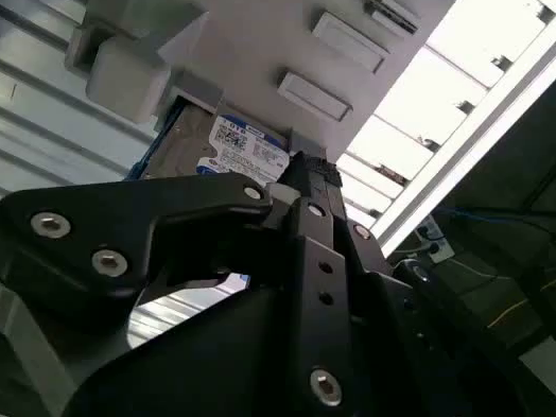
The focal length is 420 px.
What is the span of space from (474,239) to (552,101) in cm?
48.3

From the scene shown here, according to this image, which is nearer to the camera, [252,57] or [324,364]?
[324,364]

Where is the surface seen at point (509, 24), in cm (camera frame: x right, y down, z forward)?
(16.8, -13.3, 29.8)

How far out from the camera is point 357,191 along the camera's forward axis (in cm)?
37.9

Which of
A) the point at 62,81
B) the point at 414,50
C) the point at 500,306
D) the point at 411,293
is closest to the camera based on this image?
the point at 411,293

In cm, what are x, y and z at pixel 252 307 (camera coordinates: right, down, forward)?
(-0.5, 1.9, 8.3)

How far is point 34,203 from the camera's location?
0.250ft

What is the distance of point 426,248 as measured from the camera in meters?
1.408

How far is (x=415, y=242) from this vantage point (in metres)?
1.419

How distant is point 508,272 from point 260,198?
5.212ft

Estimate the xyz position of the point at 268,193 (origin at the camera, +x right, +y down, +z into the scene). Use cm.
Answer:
(-0.2, -0.4, 11.9)

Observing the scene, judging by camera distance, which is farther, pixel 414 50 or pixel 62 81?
pixel 62 81

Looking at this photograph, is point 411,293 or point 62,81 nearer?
point 411,293

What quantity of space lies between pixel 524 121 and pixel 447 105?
101.9 centimetres

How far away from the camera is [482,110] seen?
33.4cm

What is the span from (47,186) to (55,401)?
384mm

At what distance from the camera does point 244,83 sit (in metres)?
0.318

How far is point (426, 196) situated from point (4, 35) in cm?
36.5

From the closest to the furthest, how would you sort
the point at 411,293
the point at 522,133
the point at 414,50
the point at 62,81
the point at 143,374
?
the point at 143,374, the point at 411,293, the point at 414,50, the point at 62,81, the point at 522,133

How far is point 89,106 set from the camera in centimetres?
34.1

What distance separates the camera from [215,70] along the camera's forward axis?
1.030ft

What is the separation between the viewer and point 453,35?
30.4 centimetres

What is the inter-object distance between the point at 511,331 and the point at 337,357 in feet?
6.107
